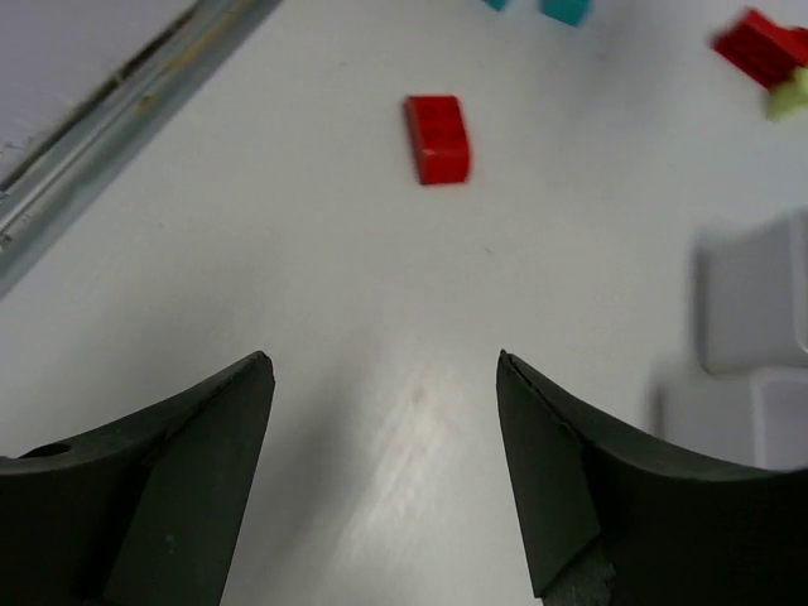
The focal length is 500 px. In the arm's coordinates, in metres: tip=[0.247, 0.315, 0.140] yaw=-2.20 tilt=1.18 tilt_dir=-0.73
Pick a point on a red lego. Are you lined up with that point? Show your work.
Red lego: at (438, 138)
Where the gripper would land if lowered straight down: (332, 404)
Error right in the picture ~ 0.054 m
Error up in the picture ~ 0.163 m
Picture right, in the arm's axes = (cos(yaw), sin(yaw)) = (cos(-2.20), sin(-2.20)) = (-0.589, -0.808)
Picture up, in the arm's axes = (-sin(yaw), cos(yaw)) = (0.808, -0.589)
Move = error right * picture right + error up * picture up = 0.054 * (-0.589, -0.808) + 0.163 * (0.808, -0.589) = (0.100, -0.140) m
New position = tip + move = (0.247, 0.315) + (0.100, -0.140) = (0.347, 0.175) m
Distance to move = sqrt(0.100**2 + (-0.140)**2) = 0.172 m
Lined up (within 0.02 m)? 0.172 >= 0.02, so no
